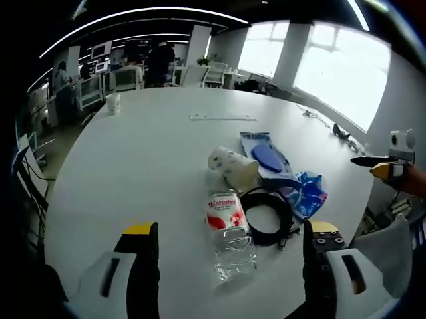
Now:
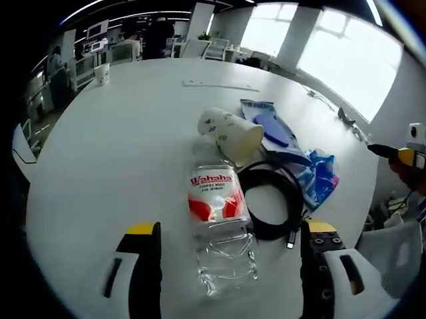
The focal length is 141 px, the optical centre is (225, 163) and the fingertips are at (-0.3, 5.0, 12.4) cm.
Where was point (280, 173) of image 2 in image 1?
[274, 195]
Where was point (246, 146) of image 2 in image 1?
[245, 177]
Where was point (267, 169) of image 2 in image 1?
[263, 193]
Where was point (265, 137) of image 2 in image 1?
[261, 166]
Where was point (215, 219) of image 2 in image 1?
[226, 227]
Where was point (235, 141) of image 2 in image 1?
[237, 174]
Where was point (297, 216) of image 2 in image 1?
[287, 227]
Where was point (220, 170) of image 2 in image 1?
[227, 196]
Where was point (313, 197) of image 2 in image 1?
[302, 212]
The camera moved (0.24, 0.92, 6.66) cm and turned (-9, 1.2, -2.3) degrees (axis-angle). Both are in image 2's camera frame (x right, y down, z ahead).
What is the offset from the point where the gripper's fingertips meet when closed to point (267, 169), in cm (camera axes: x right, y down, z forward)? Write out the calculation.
In image 1: (263, 193)
Lens distortion: small
With the camera's turn undone = (263, 193) rotated by (9, -1.2, 2.3) degrees = (258, 172)
Parallax in x = 258 - 267 = -9 px, too small to triangulate
Depth by eye ≈ 20.9 cm
Right of the camera ≈ 6.5 cm
Down from the camera ≈ 1.0 cm
From the fingertips = (right, down, depth) - fingertips = (6.5, 1.0, 20.9) - (-0.3, 5.0, 12.4) = (6.8, -4.0, 8.5) cm
Between the fingers? no
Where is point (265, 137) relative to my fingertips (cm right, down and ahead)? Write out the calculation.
In image 1: (261, 166)
Lens distortion: small
With the camera's turn undone = (261, 166) rotated by (9, -1.2, 2.3) degrees = (258, 145)
Parallax in y = 145 - 137 = 8 px, too small to triangulate
Depth by eye ≈ 26.7 cm
Right of the camera ≈ 7.9 cm
Down from the camera ≈ -5.1 cm
From the fingertips = (right, down, depth) - fingertips = (7.9, -5.1, 26.7) - (-0.3, 5.0, 12.4) = (8.2, -10.1, 14.3) cm
Between the fingers? no
